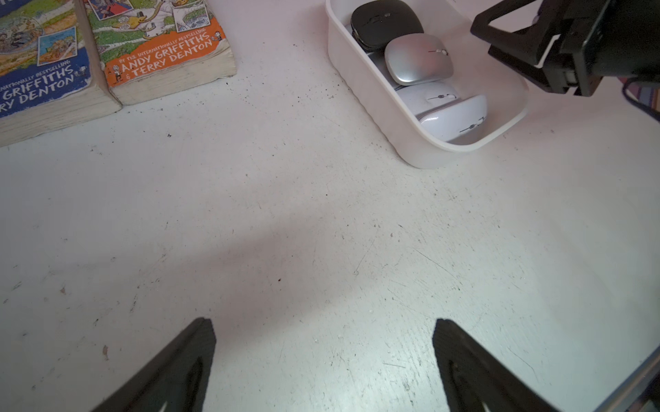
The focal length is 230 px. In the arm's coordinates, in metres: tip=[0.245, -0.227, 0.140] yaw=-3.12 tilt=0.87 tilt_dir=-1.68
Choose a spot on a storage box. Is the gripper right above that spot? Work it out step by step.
Storage box: pixel (381, 99)
Spot straight below the gripper: (310, 316)
Error right in the image: about 0.069 m
Error up in the image: about 0.206 m
Image right, in the arm's axes = (cos(yaw), sin(yaw)) = (cos(-3.12), sin(-3.12)) = (-1.000, -0.022)
Image up, in the arm's axes = (-sin(yaw), cos(yaw)) = (0.022, -1.000)
Move = error right * image right + error up * image up = 0.069 * (-1.000, -0.022) + 0.206 * (0.022, -1.000) = (-0.064, -0.208) m
Goal = tip + move = (0.245, -0.227) + (-0.064, -0.208) = (0.181, -0.435) m
Length of the move = sqrt((-0.064)^2 + (-0.208)^2) = 0.218 m
Lined up (within 0.02 m)? 0.218 >= 0.02, so no
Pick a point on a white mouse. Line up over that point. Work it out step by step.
White mouse: pixel (448, 122)
Spot straight below the gripper: (310, 316)
Error right in the image: about 0.145 m
Error up in the image: about 0.184 m
Image right, in the arm's axes = (cos(yaw), sin(yaw)) = (cos(-3.12), sin(-3.12)) = (-1.000, -0.022)
Image up, in the arm's axes = (-sin(yaw), cos(yaw)) = (0.022, -1.000)
Move = error right * image right + error up * image up = 0.145 * (-1.000, -0.022) + 0.184 * (0.022, -1.000) = (-0.141, -0.187) m
Goal = tip + move = (0.245, -0.227) + (-0.141, -0.187) = (0.104, -0.414) m
Length of the move = sqrt((-0.141)^2 + (-0.187)^2) = 0.234 m
Lined up already (within 0.02 m)? 0.234 >= 0.02, so no
